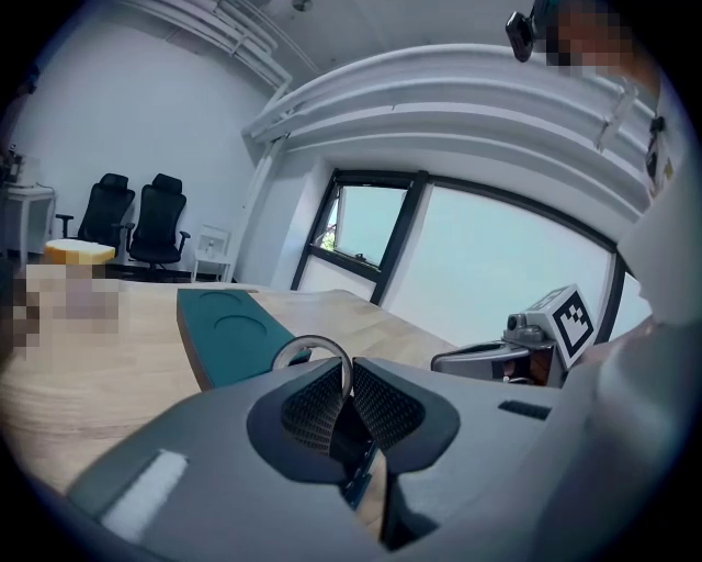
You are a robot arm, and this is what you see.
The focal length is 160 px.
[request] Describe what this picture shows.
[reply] A gripper is over a wooden table with a teal box on it, in a white room with black office chairs and large dark-framed windows.
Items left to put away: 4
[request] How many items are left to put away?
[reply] There are 4 items left to put away.
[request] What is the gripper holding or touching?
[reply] A silver ring.
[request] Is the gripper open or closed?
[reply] Mostly closed, with its fingertips together.
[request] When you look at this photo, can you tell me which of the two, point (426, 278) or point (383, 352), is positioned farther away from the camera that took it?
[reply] Point (426, 278) is further.
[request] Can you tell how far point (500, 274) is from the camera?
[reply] 891 millimetres or so.
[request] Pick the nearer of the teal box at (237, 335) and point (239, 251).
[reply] That's the teal box at (237, 335).
